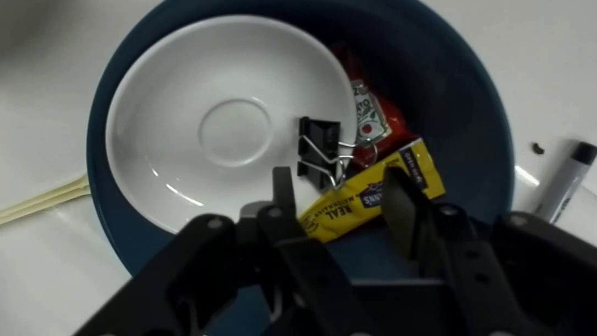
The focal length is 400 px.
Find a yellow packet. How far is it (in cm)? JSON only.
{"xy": [347, 206], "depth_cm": 20.6}
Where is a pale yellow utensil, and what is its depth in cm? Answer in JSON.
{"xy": [75, 189], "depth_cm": 26.0}
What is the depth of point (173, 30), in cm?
16.2
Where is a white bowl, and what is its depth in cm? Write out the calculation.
Position in the image: (218, 90)
Endpoints: (106, 138), (353, 100)
Apparent size = sqrt((353 - 106)**2 + (138 - 100)**2) = 250 px
Actual size ~ 11.4 cm
Depth = focal length * actual size / apparent size = 400 * 11.4 / 250 = 18.2 cm
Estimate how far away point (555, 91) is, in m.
0.195
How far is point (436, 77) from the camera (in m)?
0.161
